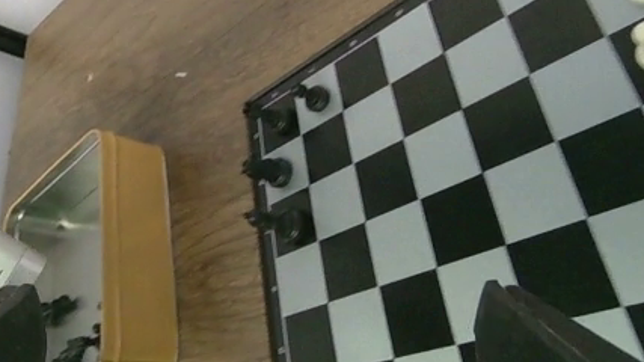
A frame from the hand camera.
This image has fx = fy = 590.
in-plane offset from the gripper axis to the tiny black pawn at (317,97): Right: 33 mm; down: 60 mm.
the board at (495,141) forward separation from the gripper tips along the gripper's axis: 149 mm.
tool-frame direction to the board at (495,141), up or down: Down.
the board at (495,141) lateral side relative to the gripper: Right.
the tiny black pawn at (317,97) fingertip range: 239 mm.
